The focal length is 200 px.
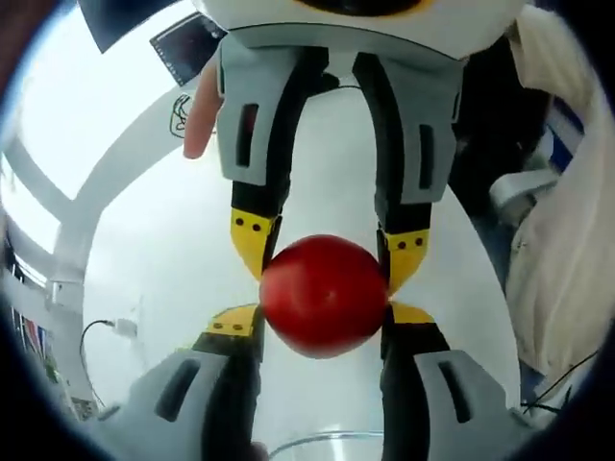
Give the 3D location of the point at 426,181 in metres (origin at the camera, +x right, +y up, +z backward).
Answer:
(0.049, 0.017, -0.079)

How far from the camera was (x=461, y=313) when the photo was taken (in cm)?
15.8

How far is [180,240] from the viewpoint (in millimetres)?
307

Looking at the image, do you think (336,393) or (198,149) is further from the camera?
(336,393)

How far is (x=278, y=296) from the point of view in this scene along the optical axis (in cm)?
9.5

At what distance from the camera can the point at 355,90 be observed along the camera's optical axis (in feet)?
1.320

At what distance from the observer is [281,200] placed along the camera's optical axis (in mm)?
101

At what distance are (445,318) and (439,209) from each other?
0.433 feet

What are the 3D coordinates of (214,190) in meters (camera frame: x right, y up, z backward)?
(-0.184, 0.054, -0.343)

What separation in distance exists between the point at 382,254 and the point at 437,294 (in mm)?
134

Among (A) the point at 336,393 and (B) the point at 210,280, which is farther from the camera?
(B) the point at 210,280

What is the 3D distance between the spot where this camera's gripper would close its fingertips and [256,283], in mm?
135

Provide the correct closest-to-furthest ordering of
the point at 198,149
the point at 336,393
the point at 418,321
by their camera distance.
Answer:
the point at 418,321, the point at 198,149, the point at 336,393

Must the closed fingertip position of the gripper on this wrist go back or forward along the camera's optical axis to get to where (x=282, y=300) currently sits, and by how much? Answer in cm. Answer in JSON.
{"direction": "back", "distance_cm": 3.2}

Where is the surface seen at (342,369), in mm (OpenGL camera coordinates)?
(29, -154, -166)

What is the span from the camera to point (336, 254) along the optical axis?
0.104 m

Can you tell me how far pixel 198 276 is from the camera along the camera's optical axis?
262mm

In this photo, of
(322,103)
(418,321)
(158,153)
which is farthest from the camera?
(158,153)

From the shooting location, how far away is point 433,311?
171 mm

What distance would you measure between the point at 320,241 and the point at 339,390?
0.171m

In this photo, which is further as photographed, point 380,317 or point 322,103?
point 322,103

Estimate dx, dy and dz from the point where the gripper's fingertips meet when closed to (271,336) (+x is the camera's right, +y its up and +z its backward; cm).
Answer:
(-4.6, -8.2, -7.5)

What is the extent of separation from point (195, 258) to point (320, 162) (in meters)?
0.249

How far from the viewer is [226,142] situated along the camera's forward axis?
0.081m

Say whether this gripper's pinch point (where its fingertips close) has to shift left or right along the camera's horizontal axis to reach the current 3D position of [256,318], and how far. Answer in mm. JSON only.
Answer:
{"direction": "left", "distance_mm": 27}

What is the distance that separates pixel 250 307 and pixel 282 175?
0.073 m

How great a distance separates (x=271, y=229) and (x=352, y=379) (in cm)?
17.9
